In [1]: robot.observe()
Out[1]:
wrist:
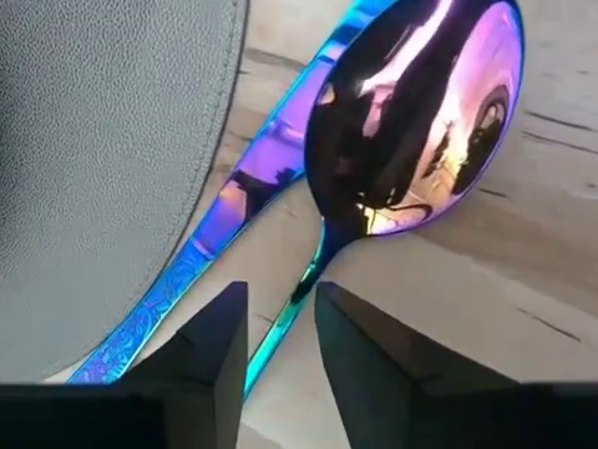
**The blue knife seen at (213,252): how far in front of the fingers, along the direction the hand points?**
around 2.7 centimetres

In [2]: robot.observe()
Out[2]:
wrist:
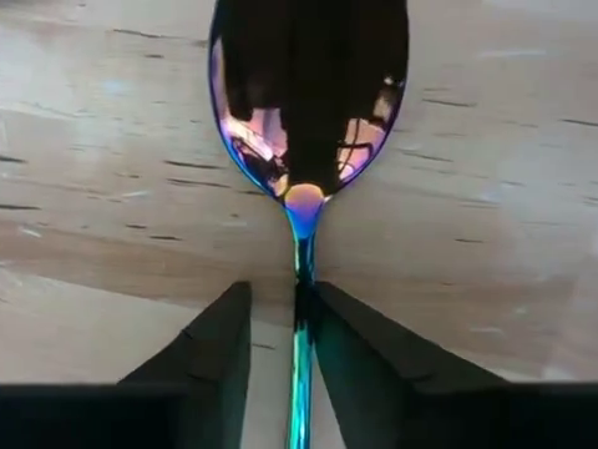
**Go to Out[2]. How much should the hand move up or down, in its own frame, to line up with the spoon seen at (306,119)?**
4.7 centimetres up

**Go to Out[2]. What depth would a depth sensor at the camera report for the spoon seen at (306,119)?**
around 8.5 centimetres

